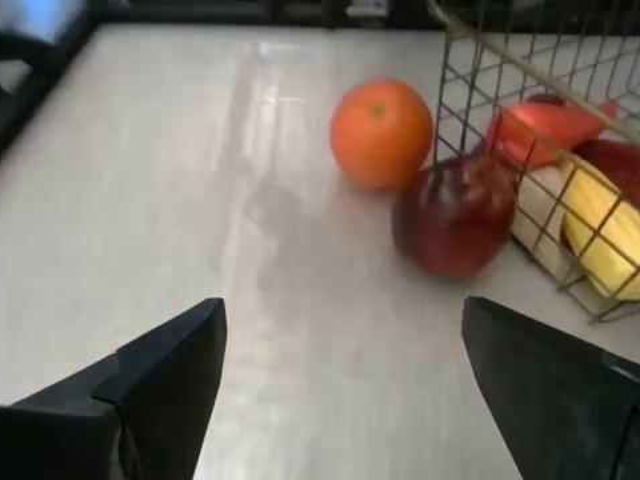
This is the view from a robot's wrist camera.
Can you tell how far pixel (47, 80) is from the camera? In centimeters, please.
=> 40.0 cm
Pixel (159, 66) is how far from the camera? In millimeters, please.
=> 436 mm
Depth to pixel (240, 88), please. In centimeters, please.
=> 41.4 cm
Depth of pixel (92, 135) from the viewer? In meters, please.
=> 0.366 m
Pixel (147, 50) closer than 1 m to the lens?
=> Yes
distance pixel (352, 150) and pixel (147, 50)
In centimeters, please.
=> 30.2 cm
